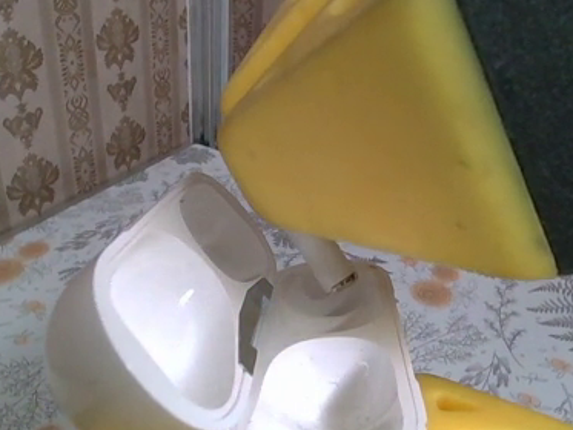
Which has the larger depth value, the white charging case @ (324, 426) or pixel (29, 272)?
Answer:
pixel (29, 272)
What's the depth to pixel (5, 278), in cm? Leave out the unit.
Answer:
57.1
From the camera, how far is pixel (220, 246), in cm? Leave out the unit.
Answer:
8.7
